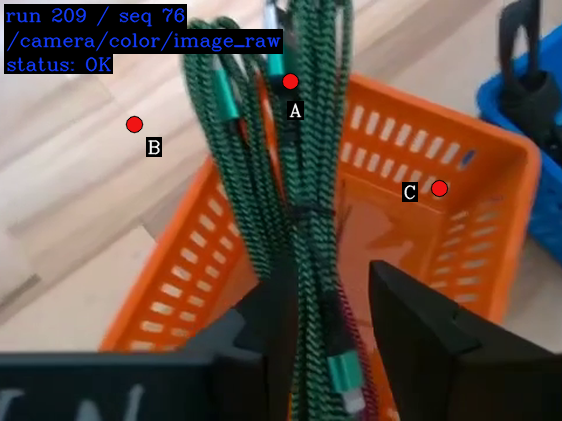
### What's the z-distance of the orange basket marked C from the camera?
177 mm

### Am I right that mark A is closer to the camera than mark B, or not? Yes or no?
yes

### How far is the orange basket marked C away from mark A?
98 mm

